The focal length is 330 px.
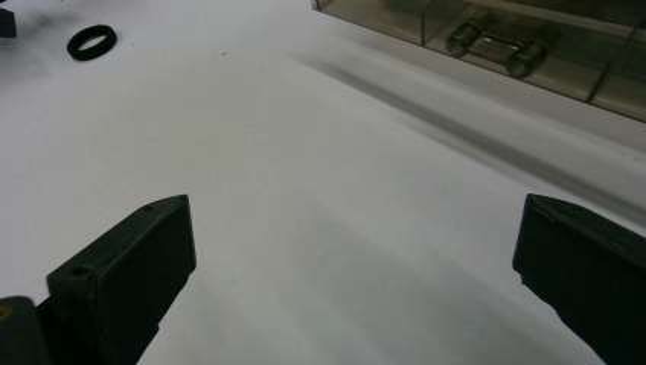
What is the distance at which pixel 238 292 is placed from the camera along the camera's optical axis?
0.452ft

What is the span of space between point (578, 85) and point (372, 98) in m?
0.098

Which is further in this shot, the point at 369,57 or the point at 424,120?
the point at 369,57

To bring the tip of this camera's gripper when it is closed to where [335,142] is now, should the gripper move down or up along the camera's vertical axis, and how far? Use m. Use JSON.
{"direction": "up", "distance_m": 0.028}

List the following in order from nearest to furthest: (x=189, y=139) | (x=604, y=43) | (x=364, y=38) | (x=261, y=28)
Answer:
(x=604, y=43) < (x=189, y=139) < (x=364, y=38) < (x=261, y=28)

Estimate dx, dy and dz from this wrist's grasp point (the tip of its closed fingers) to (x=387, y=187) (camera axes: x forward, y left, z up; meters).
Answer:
(0.042, -0.021, 0.004)

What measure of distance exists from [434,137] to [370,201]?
4.9 cm

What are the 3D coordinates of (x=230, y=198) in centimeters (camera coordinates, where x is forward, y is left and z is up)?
(16.8, 4.6, -0.8)

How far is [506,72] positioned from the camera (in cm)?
12.5

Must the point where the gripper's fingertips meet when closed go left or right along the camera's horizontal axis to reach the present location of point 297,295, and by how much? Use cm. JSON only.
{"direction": "left", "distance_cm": 1.9}

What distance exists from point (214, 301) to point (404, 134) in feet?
0.393

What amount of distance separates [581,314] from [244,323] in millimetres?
108

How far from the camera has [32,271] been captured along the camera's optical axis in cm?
16.4

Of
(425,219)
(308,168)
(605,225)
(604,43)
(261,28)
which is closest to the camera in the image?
(605,225)

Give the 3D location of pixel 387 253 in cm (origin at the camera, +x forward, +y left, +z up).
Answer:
(13.6, -2.7, -2.9)

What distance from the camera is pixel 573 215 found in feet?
0.247

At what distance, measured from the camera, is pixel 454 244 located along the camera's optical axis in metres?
0.133

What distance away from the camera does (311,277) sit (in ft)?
0.445

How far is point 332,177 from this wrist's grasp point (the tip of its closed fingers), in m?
0.052

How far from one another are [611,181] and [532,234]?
86mm

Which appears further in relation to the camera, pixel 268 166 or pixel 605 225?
pixel 268 166

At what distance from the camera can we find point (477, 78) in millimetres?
185

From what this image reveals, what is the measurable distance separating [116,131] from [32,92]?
12.5 centimetres

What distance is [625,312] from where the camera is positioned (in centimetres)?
6.2

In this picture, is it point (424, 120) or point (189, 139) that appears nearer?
point (424, 120)

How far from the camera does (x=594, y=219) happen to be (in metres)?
0.073

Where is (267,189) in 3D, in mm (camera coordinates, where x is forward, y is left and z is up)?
(167, 28, -4)
